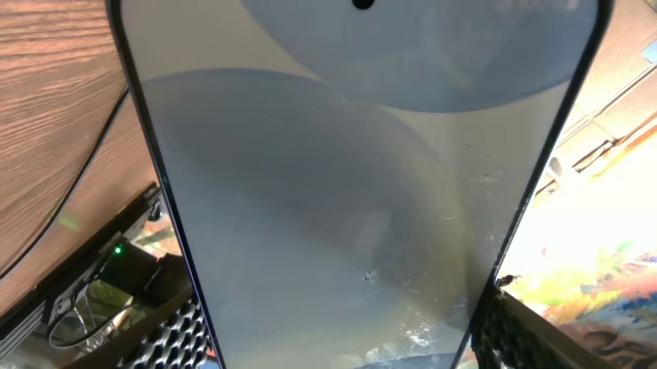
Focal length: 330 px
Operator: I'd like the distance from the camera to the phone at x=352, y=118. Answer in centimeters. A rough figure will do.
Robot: about 6 centimetres
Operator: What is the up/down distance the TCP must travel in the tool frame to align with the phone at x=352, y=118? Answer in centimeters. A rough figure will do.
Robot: 6 centimetres up
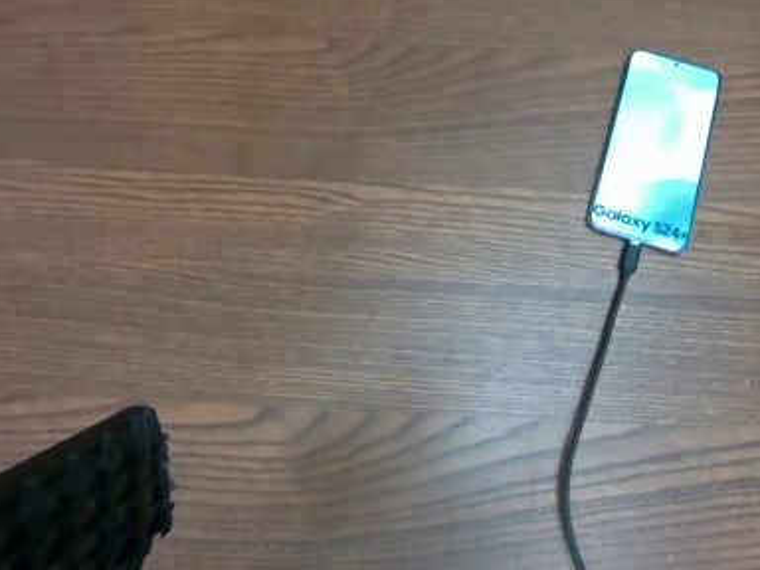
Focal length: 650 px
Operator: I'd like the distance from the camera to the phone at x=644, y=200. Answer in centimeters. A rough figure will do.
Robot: about 48 centimetres
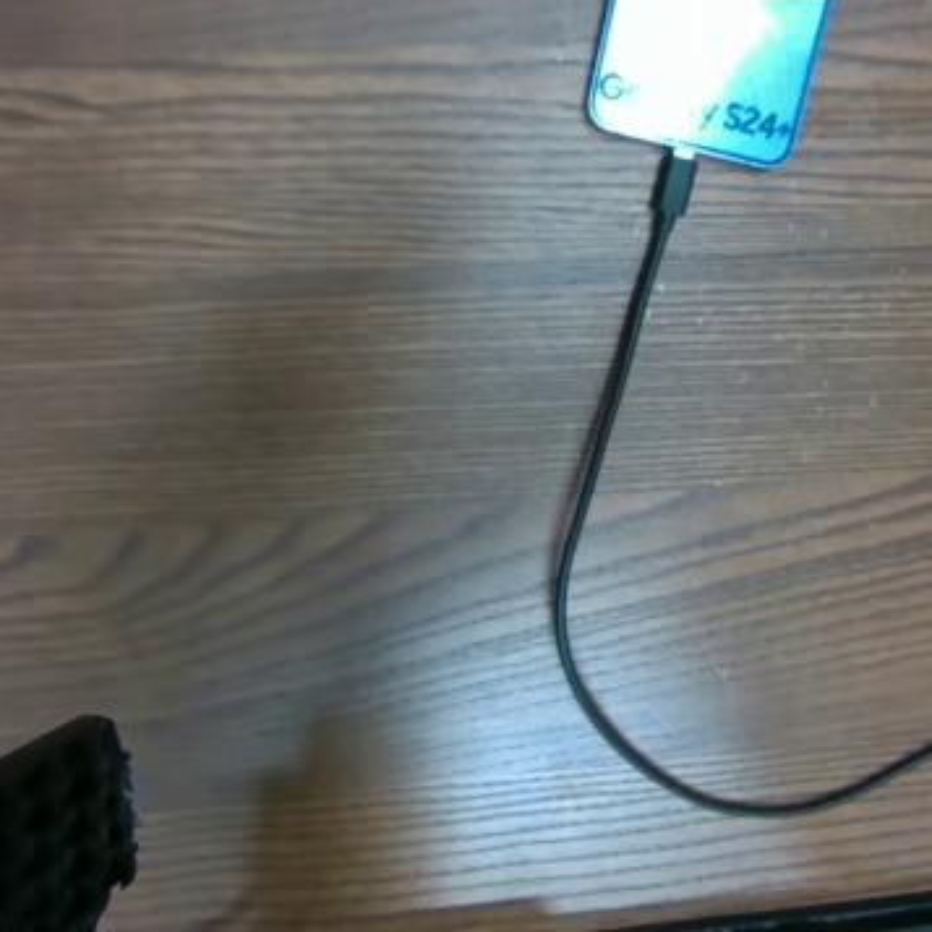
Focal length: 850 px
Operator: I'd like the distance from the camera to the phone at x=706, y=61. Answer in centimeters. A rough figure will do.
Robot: about 29 centimetres
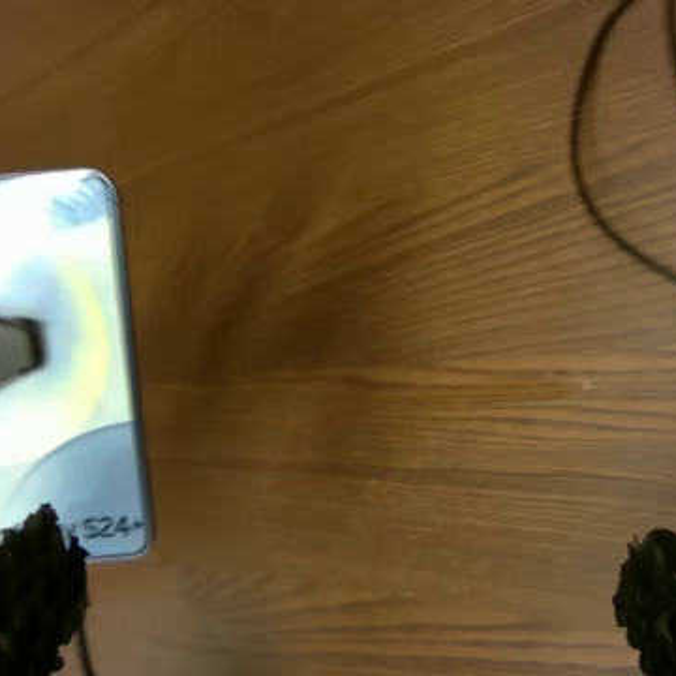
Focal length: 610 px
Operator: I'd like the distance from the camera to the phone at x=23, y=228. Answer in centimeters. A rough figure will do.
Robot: about 24 centimetres
